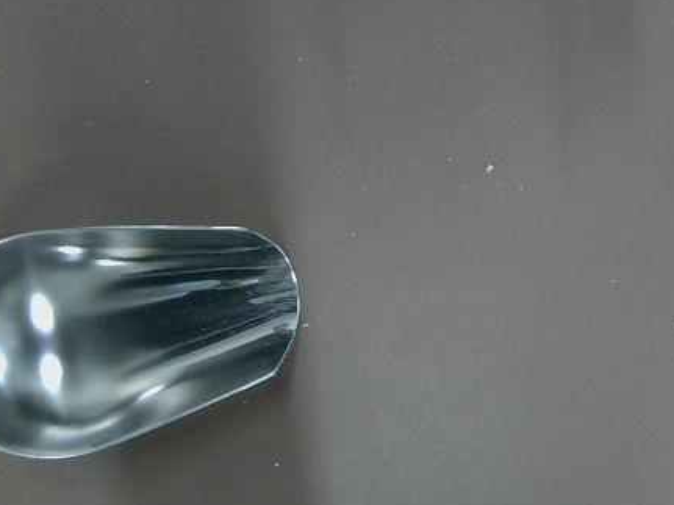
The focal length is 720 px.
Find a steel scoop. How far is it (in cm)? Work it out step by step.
Position in the image: (80, 338)
Opposite edges: (115, 227), (115, 443)
Size in pixels = 443 − 227 = 216 px
Real size ≈ 9.4 cm
Distance = focal length × real size / size in pixels = 720 × 9.4 / 216 = 31.3 cm
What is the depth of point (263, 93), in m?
0.328
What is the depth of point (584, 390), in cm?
35.0
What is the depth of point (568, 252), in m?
0.341
